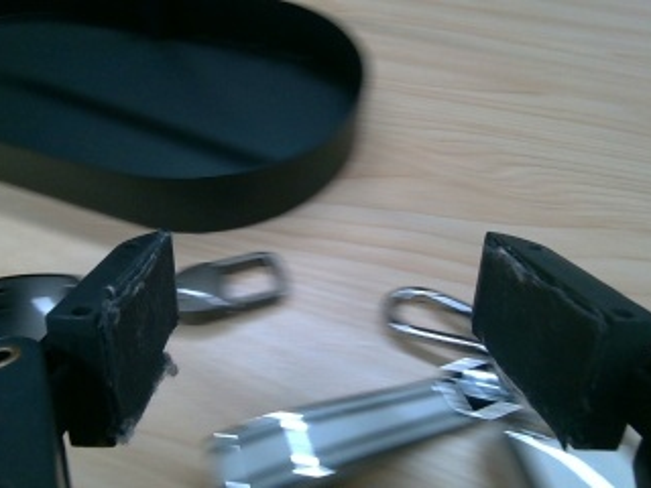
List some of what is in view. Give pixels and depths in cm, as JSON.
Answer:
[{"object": "metal keys", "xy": [367, 428], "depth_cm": 12.9}]

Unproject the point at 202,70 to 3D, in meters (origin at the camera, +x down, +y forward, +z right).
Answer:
(-0.101, 0.251, -0.072)

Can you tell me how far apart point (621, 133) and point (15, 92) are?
0.323m

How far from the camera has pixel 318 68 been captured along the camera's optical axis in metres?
0.254

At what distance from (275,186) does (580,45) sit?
24.5cm

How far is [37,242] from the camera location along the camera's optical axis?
0.169 metres

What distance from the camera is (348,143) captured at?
20.1cm

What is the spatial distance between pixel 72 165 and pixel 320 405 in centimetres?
12.5

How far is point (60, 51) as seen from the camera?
0.258m

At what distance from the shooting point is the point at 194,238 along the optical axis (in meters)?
0.175

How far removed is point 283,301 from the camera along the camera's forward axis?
0.159 metres

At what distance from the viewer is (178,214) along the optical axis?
0.169 meters

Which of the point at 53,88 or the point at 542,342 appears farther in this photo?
the point at 53,88

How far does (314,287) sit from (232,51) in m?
0.176

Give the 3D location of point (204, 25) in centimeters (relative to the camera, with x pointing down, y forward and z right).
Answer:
(-13.8, 27.1, -7.6)

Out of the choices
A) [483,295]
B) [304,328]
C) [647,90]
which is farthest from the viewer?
[647,90]

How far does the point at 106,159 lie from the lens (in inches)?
7.87

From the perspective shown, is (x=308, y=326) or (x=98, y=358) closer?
(x=98, y=358)
